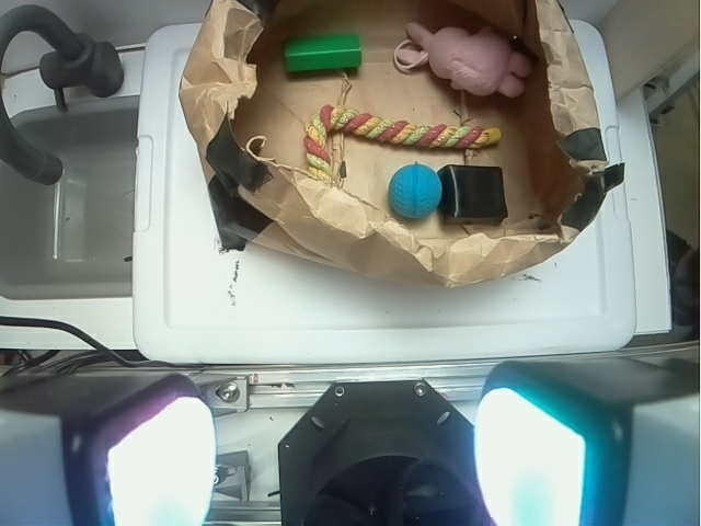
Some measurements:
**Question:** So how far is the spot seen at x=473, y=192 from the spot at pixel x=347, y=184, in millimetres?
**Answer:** About 99 millimetres

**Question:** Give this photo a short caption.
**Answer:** Toys and blocks in a crumpled paper bag

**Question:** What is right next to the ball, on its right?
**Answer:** A black block

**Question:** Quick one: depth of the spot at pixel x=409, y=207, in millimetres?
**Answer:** About 268 millimetres

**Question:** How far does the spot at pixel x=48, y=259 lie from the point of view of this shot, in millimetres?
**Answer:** About 298 millimetres

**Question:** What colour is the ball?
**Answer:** Blue

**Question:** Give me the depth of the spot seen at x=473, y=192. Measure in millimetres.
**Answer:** About 269 millimetres

